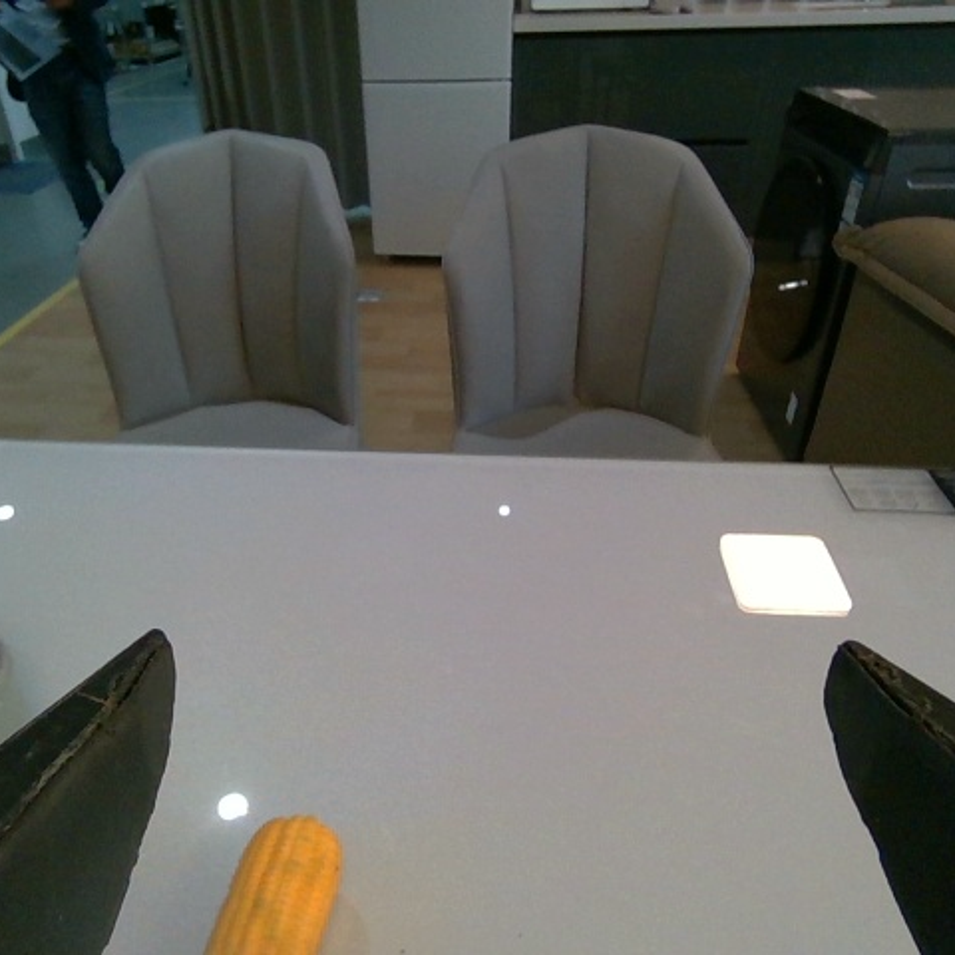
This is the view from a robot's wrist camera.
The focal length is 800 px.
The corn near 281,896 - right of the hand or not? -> no
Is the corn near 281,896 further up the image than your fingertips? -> no
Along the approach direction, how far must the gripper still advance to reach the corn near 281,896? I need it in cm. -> 14.8 cm
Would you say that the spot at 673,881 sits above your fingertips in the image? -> no
